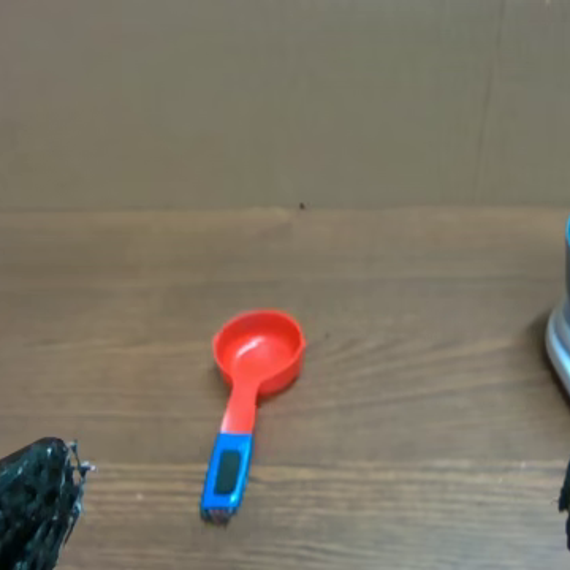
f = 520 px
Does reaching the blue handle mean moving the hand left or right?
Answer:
left
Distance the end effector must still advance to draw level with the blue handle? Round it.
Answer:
roughly 17 centimeters
